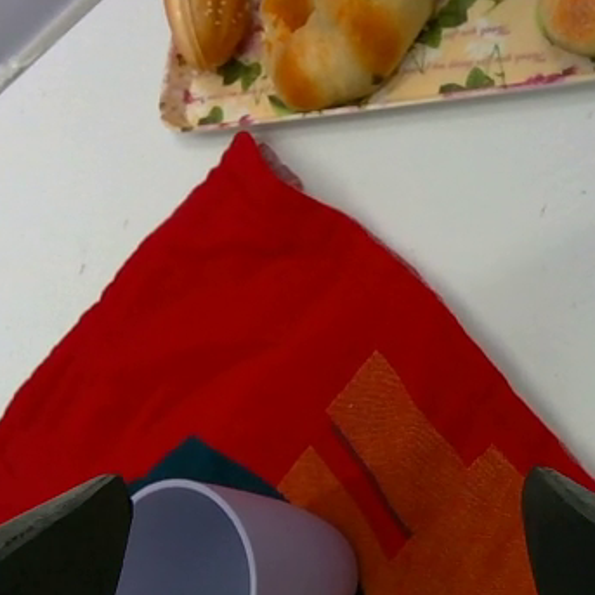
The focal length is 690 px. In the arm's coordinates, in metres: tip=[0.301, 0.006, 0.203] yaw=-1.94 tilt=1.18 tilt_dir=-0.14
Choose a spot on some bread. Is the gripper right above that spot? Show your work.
Bread: at (339, 33)
Spot straight below the gripper: (528, 527)
Gap right in the picture ≈ -0.063 m
Gap up in the picture ≈ 0.243 m
Picture right, in the arm's axes = (cos(yaw), sin(yaw)) = (cos(-1.94), sin(-1.94)) = (-0.361, -0.933)
Picture up, in the arm's axes = (-sin(yaw), cos(yaw)) = (0.933, -0.361)
Move = gap right × picture right + gap up × picture up = -0.063 × (-0.361, -0.933) + 0.243 × (0.933, -0.361) = (0.249, -0.029) m
Goal = tip + move = (0.301, 0.006) + (0.249, -0.029) = (0.550, -0.023) m
Length of the move = √(0.249² + (-0.029)²) = 0.251 m
Lined up (within 0.02 m)? 0.251 ≥ 0.02, so no
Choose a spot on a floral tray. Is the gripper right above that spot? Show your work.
Floral tray: at (481, 45)
Spot straight below the gripper: (528, 527)
Gap right in the picture ≈ -0.002 m
Gap up in the picture ≈ 0.238 m
Picture right, in the arm's axes = (cos(yaw), sin(yaw)) = (cos(-1.94), sin(-1.94)) = (-0.361, -0.933)
Picture up, in the arm's axes = (-sin(yaw), cos(yaw)) = (0.933, -0.361)
Move = gap right × picture right + gap up × picture up = -0.002 × (-0.361, -0.933) + 0.238 × (0.933, -0.361) = (0.223, -0.084) m
Goal = tip + move = (0.301, 0.006) + (0.223, -0.084) = (0.524, -0.078) m
Length of the move = √(0.223² + (-0.084)²) = 0.238 m
Lined up (within 0.02 m)? 0.238 ≥ 0.02, so no
